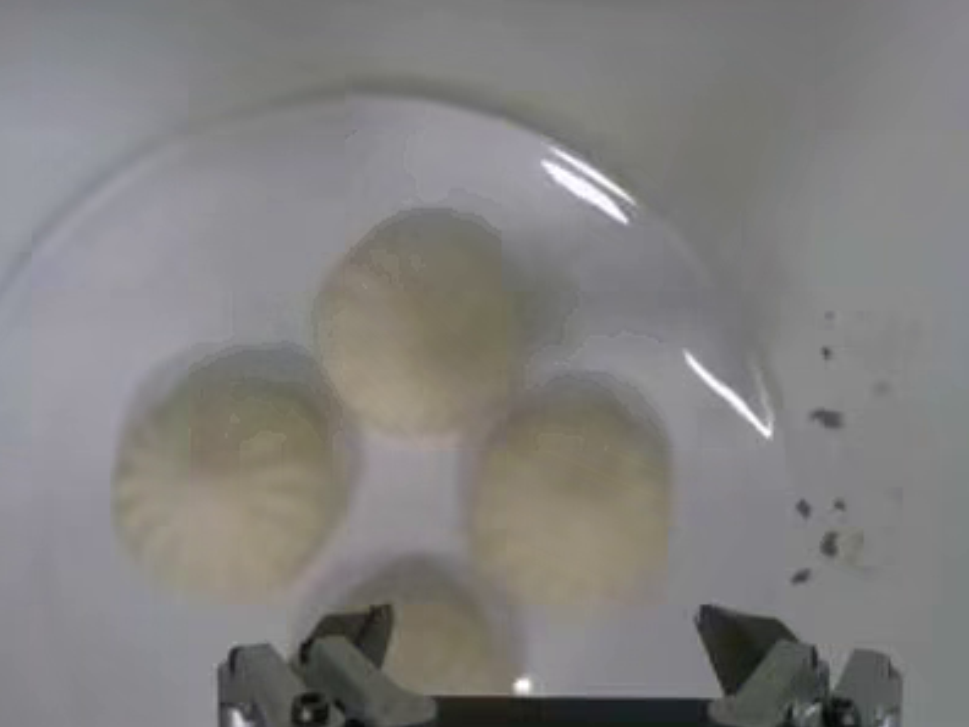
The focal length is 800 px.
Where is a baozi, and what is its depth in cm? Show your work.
Pixel: (573, 490)
Edge pixels: (570, 383), (570, 605)
Size in the image = 605 − 383 = 222 px
Actual size ≈ 8.5 cm
Depth = focal length × actual size / size in the image = 800 × 8.5 / 222 = 30.6 cm
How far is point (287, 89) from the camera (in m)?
0.31
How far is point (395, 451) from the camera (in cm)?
30.3
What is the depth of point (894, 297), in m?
0.34
